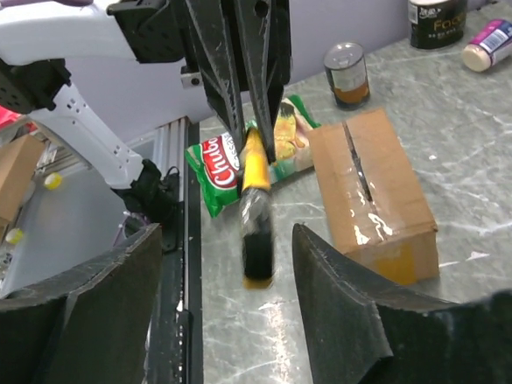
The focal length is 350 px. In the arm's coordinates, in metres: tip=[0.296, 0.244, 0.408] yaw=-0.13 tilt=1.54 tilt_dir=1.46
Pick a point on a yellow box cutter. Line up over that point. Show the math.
Yellow box cutter: at (256, 207)
Going straight down, the gripper lands at: (353, 378)
Error right in the picture ~ 0.025 m (measured parallel to the ground, though from here the point appears left of the landing spot)
Error up in the picture ~ -0.014 m (measured parallel to the ground, though from here the point appears above the landing spot)
Picture right, in the arm's axes = (cos(yaw), sin(yaw)) = (cos(-0.13), sin(-0.13)) = (0.992, -0.130)
Picture up, in the arm's axes = (-sin(yaw), cos(yaw)) = (0.130, 0.992)
Move = error right * picture right + error up * picture up = 0.025 * (0.992, -0.130) + (-0.014) * (0.130, 0.992) = (0.023, -0.017) m
Target = tip + move = (0.296, 0.244) + (0.023, -0.017) = (0.319, 0.227) m
Length of the move = sqrt(0.023**2 + (-0.017)**2) = 0.029 m
Lined up already (within 0.02 m)? 0.029 >= 0.02, so no
